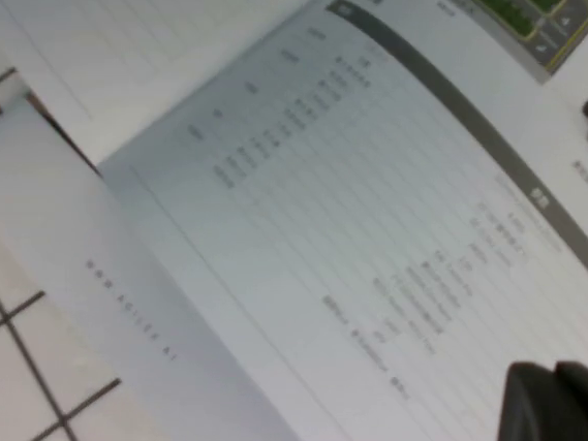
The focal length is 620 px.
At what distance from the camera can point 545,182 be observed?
8.52 inches

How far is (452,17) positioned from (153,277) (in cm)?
14.9

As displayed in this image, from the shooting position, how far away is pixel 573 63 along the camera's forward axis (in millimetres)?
227

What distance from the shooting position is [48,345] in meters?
0.24

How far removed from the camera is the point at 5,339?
245mm

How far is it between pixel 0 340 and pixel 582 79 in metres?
0.24

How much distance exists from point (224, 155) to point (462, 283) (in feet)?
0.32

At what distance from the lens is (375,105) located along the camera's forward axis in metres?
0.23

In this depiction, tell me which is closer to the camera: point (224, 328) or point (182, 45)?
point (224, 328)

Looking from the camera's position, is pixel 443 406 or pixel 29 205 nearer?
pixel 443 406

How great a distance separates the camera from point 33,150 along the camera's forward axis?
26.1 centimetres

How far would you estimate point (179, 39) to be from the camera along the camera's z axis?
0.26 meters

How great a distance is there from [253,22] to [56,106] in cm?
8.8

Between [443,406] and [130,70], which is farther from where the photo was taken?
[130,70]

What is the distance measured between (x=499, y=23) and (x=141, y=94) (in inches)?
5.53

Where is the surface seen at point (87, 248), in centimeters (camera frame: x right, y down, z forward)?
(-8.1, 1.1, 24.9)

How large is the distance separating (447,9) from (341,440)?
0.16 meters

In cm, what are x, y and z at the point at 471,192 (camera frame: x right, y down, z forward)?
(6.1, -1.0, 21.6)

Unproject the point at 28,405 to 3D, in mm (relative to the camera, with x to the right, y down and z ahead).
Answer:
(-100, 70, 238)

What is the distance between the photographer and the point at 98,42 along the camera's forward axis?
0.27m

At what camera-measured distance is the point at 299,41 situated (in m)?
0.25
